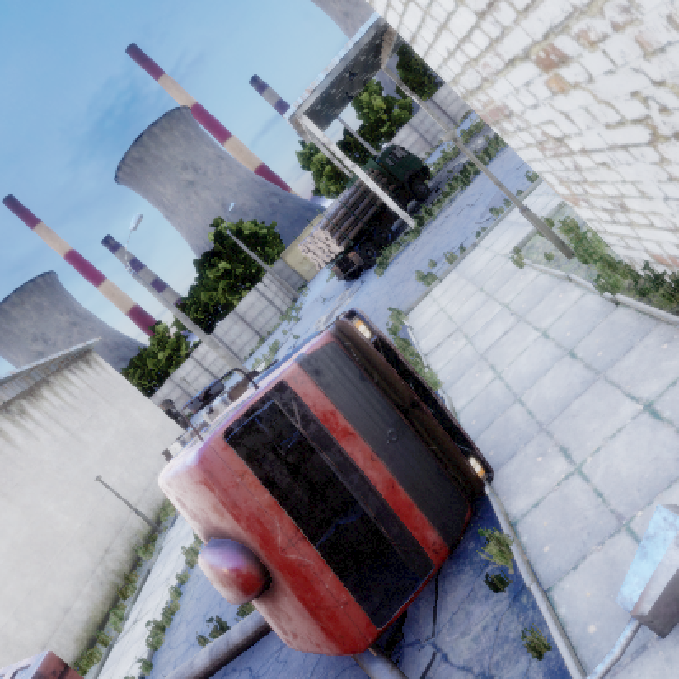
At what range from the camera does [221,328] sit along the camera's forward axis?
4518 centimetres

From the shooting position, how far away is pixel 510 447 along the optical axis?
24.5 ft

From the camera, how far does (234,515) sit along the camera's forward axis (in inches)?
235

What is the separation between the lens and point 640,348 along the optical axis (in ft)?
22.1

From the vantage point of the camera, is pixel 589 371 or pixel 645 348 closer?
pixel 645 348

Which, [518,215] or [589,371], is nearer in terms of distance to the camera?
[589,371]

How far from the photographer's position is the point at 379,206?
92.3ft

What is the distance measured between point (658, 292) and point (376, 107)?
48.8m

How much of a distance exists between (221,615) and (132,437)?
16.2 m

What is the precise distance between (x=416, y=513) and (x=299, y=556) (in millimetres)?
1437

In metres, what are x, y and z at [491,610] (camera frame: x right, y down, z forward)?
(1.54, 2.72, 5.84)

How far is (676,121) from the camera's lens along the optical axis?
3.85 meters

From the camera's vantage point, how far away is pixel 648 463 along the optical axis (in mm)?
5510

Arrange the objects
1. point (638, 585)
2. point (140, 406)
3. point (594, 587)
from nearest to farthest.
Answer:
point (638, 585) < point (594, 587) < point (140, 406)

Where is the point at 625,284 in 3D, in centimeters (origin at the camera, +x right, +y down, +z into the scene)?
(420, -86, 788)

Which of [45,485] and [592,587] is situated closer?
[592,587]

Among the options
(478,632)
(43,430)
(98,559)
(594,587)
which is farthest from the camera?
(43,430)

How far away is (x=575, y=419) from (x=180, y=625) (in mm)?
10305

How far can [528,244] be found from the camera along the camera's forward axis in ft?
40.2

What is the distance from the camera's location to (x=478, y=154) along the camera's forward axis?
1069 inches

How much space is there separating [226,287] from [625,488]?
140 ft

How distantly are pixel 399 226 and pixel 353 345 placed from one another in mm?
24731

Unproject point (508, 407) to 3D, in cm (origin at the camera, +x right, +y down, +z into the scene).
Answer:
(251, 97, 818)
